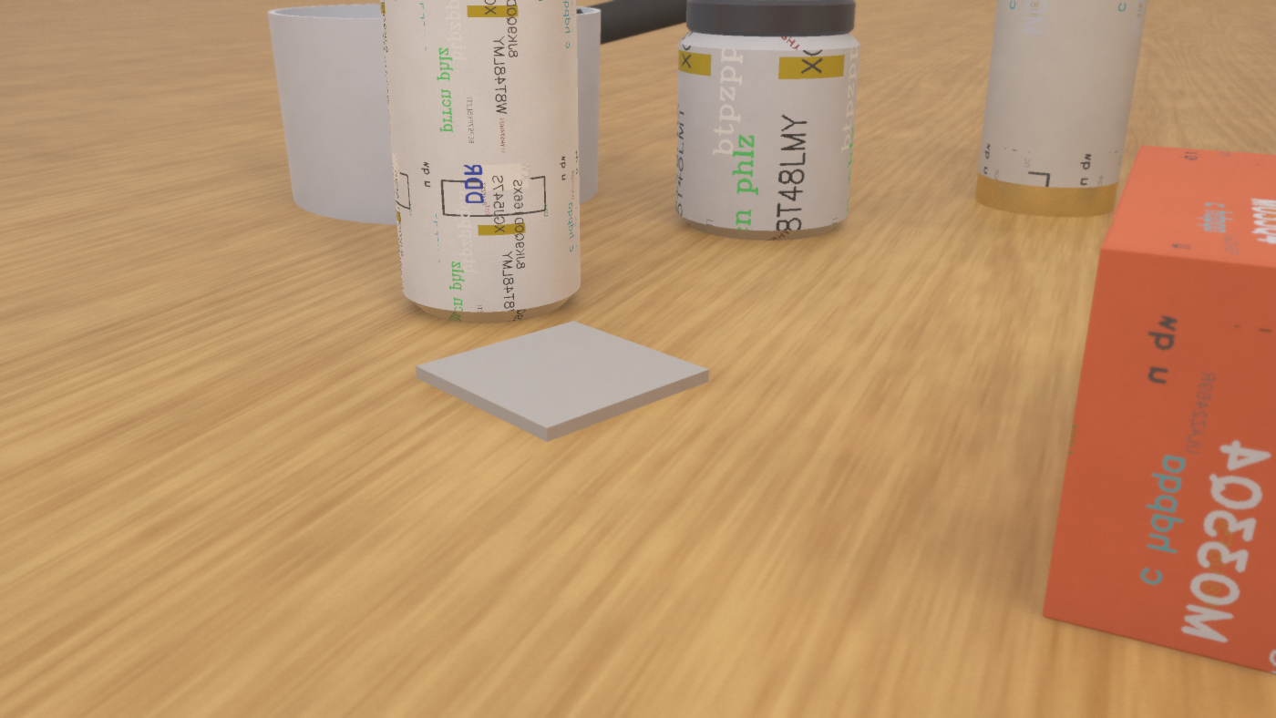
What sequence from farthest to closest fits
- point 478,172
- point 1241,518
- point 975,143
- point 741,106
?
point 975,143
point 741,106
point 478,172
point 1241,518

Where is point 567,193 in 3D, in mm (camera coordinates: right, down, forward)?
(-25, -58, 380)

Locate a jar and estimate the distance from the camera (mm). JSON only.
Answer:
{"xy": [766, 117], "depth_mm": 470}

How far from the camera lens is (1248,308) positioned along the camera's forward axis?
0.589 ft

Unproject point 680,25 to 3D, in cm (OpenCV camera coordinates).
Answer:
(7.7, -60.8, 196.9)

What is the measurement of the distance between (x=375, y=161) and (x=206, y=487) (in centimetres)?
27.7

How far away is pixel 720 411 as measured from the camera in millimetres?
310

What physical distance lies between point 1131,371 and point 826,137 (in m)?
0.306

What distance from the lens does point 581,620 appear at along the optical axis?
213 mm

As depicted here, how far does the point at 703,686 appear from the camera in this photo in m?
0.193

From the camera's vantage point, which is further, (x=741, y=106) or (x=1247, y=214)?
(x=741, y=106)

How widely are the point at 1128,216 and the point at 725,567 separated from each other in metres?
0.107

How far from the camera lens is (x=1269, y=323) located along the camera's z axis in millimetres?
179

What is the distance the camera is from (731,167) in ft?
1.581

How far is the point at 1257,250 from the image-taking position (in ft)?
0.601

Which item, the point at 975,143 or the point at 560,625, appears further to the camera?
the point at 975,143

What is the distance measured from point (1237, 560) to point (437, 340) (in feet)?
0.820

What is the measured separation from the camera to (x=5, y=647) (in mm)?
204
